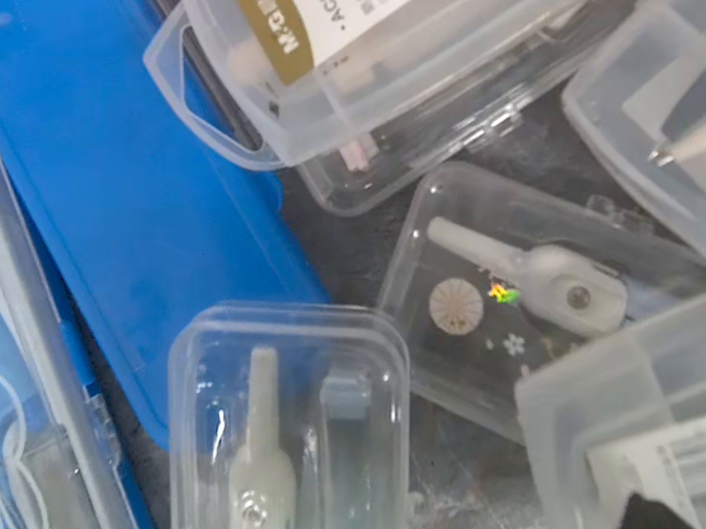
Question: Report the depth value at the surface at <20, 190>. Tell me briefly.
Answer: The depth of the surface at <20, 190> is 14.3 cm.

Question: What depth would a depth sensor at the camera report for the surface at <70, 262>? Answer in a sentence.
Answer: The range from the camera to the surface at <70, 262> is 14.2 cm.

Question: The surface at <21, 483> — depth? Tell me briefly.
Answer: The surface at <21, 483> sits 15.1 cm from the camera.

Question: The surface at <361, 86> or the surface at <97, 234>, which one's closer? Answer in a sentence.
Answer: The surface at <97, 234> and the surface at <361, 86> differ in depth, and the closer of them is the surface at <361, 86>.

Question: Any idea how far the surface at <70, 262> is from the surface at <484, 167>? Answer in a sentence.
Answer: From the surface at <70, 262> to the surface at <484, 167> it is 9.3 cm.

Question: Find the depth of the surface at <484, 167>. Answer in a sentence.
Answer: From the viewpoint of this photo, the surface at <484, 167> is 13.4 cm away.

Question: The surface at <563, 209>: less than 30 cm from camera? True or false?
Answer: true

